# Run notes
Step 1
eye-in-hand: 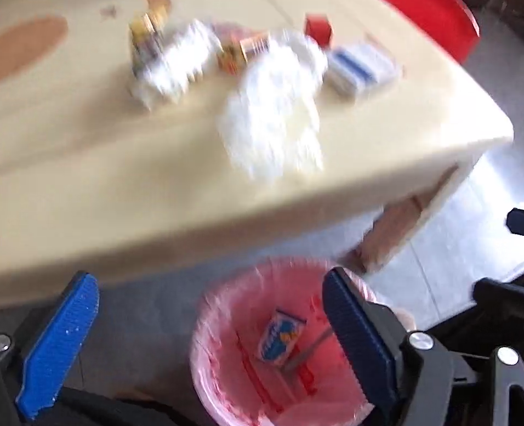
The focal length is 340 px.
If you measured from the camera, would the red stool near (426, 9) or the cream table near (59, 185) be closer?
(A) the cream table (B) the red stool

A

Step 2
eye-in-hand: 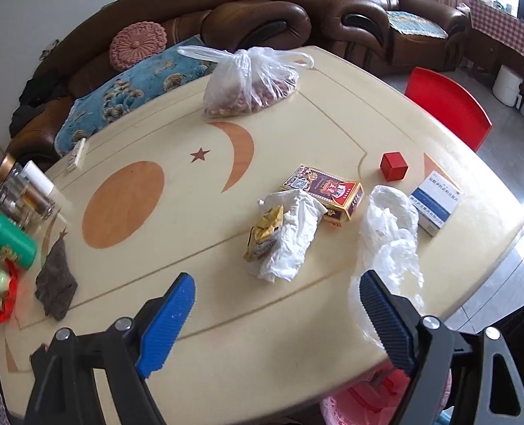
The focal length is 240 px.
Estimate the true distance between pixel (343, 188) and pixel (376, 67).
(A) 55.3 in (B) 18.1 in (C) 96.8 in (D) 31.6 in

A

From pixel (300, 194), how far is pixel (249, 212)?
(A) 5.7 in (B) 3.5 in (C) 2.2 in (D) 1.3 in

B

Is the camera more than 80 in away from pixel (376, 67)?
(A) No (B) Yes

A

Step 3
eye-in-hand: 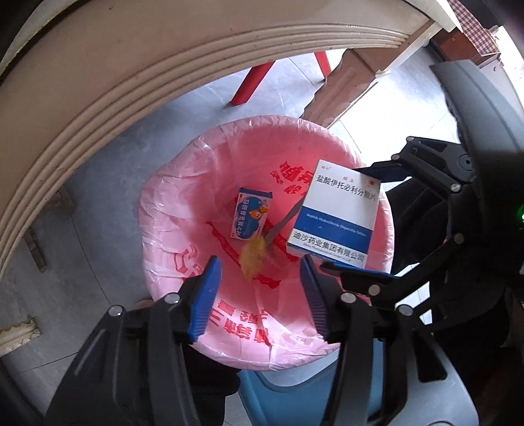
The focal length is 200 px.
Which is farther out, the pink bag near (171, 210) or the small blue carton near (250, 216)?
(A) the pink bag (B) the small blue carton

B

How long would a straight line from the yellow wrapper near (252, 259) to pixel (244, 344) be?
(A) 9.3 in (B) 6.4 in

A

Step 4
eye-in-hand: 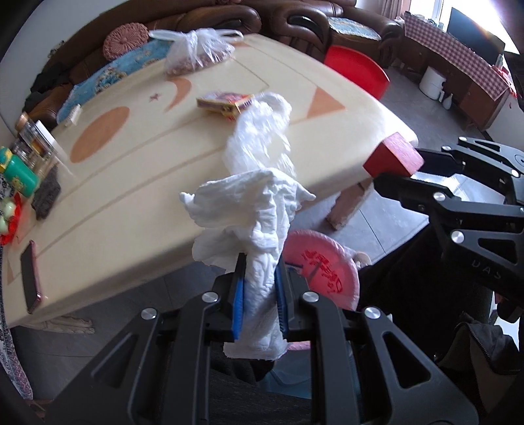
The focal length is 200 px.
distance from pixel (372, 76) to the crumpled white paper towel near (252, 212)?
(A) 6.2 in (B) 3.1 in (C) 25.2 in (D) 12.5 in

C

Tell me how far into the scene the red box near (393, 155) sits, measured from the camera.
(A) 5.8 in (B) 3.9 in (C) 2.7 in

B

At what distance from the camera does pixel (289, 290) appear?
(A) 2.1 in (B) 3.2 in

B

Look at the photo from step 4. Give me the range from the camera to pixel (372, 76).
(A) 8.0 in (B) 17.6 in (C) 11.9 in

B

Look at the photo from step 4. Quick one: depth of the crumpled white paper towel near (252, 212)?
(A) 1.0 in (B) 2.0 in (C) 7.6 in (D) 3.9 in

D

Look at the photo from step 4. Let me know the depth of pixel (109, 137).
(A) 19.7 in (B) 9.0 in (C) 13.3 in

C

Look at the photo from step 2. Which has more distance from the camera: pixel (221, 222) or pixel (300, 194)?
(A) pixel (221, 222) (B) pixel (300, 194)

A

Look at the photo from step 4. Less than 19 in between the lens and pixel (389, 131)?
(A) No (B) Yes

B

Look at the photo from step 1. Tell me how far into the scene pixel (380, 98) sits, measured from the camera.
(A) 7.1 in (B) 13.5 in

B

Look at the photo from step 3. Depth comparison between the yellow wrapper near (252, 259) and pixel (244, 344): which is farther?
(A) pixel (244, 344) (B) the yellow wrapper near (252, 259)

B

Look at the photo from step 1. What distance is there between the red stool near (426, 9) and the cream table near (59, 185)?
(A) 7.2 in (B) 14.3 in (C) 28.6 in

C

